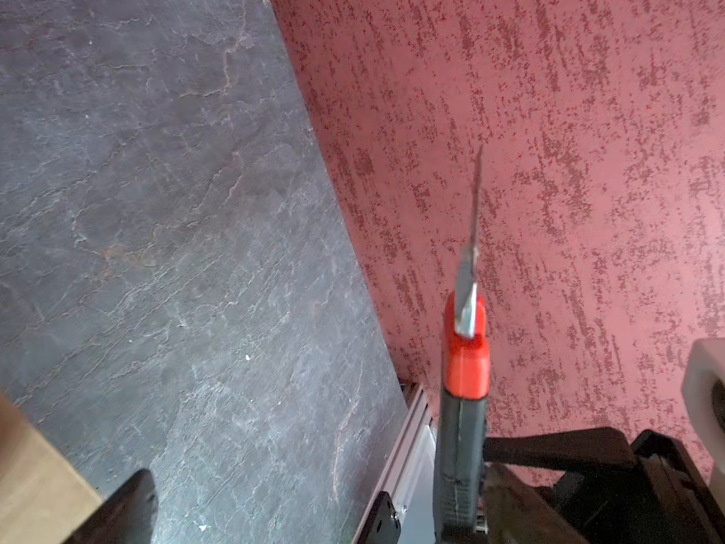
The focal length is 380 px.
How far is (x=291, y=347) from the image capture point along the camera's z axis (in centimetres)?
43.5

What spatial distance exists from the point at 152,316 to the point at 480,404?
0.891ft

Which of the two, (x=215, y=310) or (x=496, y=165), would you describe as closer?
(x=215, y=310)

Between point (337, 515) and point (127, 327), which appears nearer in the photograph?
point (127, 327)

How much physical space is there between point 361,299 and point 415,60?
1.066 ft

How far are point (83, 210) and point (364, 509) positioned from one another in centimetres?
47.0

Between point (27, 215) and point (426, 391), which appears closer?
point (27, 215)

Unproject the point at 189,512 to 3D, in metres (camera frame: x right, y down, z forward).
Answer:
(-0.142, 0.184, 0.296)

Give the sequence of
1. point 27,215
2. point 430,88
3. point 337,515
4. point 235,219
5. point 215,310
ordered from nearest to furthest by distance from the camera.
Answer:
point 27,215
point 215,310
point 235,219
point 337,515
point 430,88

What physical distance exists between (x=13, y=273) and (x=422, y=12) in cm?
52.1

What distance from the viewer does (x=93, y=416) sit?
0.245m

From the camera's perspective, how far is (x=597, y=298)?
1.812 ft

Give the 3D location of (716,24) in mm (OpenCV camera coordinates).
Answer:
(346, -228, 416)

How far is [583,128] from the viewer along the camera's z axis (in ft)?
1.599

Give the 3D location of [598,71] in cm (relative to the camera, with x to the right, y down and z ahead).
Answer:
(26.3, -21.3, 46.2)

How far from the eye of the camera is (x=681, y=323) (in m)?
0.526

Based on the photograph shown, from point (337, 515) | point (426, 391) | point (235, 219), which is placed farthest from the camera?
point (426, 391)

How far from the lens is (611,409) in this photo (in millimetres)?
603

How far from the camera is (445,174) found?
56.8cm

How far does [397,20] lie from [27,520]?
58.6 cm

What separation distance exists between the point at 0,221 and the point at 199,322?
0.521 feet

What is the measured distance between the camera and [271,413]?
392 millimetres

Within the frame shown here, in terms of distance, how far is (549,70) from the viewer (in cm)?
47.8
